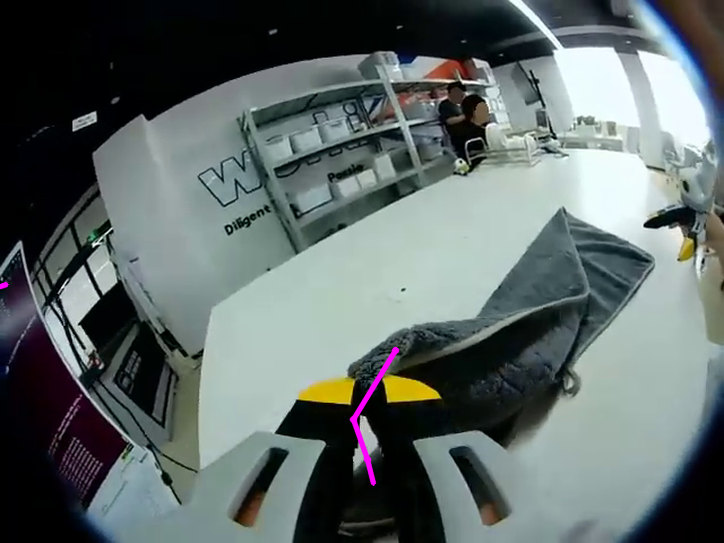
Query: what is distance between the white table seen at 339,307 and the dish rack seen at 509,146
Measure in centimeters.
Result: 125.0cm
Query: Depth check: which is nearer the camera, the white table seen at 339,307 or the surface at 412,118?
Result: the white table seen at 339,307
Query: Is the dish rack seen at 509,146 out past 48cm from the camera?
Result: yes
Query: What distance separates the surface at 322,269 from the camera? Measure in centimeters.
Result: 70.4cm
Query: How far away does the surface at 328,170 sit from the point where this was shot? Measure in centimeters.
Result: 261.9cm
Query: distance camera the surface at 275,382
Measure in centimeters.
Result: 35.0cm
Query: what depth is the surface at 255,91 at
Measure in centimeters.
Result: 193.2cm
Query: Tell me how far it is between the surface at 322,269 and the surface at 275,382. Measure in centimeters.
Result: 40.3cm
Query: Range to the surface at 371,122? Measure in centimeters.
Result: 272.8cm
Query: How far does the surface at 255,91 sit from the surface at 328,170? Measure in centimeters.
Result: 137.5cm
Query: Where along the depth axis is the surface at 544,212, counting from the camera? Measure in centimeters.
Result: 51.2cm
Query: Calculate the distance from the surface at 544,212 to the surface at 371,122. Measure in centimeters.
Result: 287.9cm
